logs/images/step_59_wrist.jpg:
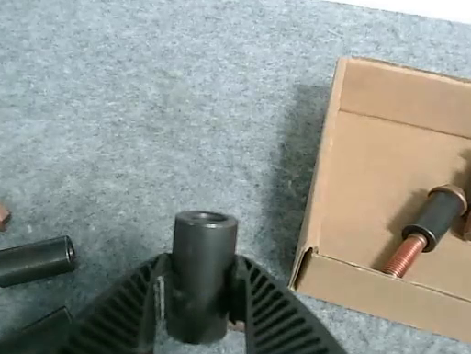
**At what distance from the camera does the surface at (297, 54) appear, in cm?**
about 33.9 cm

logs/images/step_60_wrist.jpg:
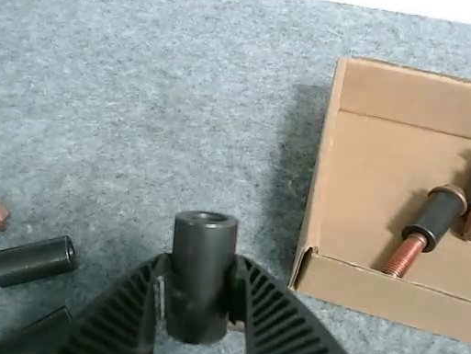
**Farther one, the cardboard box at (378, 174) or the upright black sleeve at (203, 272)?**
the cardboard box

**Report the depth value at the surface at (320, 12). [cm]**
about 38.9 cm

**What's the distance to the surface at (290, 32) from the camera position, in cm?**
about 36.0 cm

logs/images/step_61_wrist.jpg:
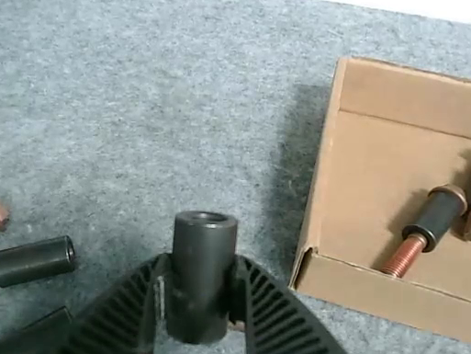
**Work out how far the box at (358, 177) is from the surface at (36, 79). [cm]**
about 22.9 cm

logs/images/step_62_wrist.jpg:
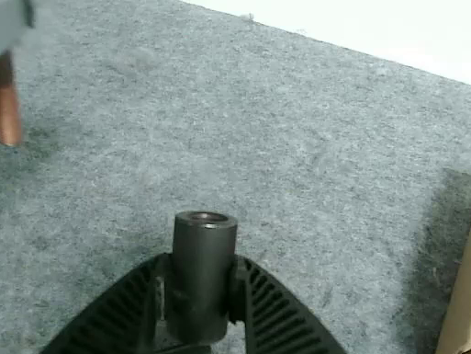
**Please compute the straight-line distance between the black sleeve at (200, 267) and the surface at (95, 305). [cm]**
about 3.4 cm

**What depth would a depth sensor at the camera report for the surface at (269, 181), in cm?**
about 27.8 cm

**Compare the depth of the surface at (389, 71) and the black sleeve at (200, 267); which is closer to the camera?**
the black sleeve at (200, 267)

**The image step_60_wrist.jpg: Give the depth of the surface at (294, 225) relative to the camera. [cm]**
about 22.6 cm

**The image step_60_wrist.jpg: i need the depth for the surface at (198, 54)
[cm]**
about 32.7 cm

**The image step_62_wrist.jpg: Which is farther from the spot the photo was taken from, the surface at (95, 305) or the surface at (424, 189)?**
the surface at (424, 189)

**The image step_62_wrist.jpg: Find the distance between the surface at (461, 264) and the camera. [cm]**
about 24.0 cm

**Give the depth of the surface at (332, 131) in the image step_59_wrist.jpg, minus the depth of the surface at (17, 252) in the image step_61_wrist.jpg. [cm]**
3.0 cm

